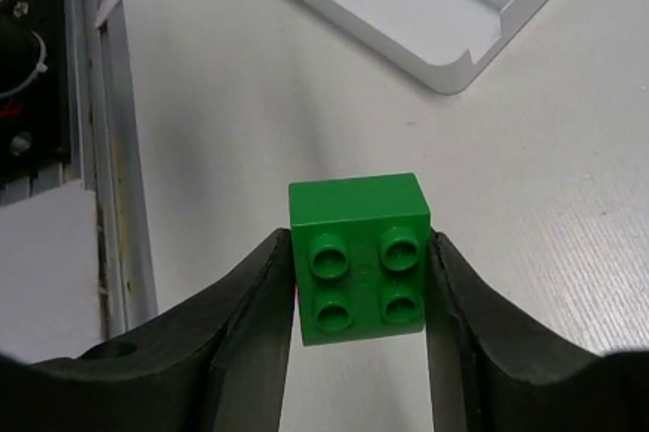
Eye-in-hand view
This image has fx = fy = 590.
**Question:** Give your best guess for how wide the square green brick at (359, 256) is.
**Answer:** 0.030 m

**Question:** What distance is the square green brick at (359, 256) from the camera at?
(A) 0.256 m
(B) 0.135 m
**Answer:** (B)

